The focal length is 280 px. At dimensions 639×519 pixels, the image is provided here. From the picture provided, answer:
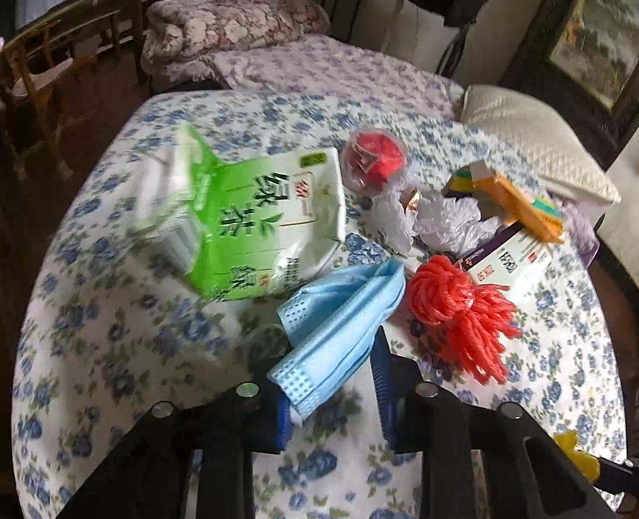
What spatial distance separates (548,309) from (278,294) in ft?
0.665

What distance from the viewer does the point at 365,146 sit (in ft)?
0.605

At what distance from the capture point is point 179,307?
0.135m

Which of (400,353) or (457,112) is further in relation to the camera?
(457,112)

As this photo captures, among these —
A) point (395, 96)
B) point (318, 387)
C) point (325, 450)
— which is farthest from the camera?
point (395, 96)

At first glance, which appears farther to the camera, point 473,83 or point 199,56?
point 473,83

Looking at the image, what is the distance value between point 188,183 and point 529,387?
0.217m

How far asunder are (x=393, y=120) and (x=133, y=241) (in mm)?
271

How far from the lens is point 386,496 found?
9.6 cm

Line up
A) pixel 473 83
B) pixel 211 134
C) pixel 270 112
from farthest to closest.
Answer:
pixel 473 83
pixel 270 112
pixel 211 134

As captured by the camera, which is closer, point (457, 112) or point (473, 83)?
point (457, 112)

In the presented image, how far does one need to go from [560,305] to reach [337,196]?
20.6cm

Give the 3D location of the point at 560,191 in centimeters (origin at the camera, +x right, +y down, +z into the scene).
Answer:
(47.5, -14.0, 40.2)

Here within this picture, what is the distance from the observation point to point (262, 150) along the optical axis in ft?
0.692

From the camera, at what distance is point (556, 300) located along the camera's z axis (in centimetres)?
17.3

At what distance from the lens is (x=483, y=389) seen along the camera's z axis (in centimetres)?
13.0

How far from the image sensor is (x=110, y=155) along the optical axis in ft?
0.616

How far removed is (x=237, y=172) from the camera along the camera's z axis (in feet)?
0.506

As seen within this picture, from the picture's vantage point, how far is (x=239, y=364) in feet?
0.409

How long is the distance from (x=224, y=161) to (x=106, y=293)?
0.413ft

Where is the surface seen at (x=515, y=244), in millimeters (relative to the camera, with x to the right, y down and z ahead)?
(137, -12, 166)

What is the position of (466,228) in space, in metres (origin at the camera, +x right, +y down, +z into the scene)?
(0.090, -0.020, 0.158)
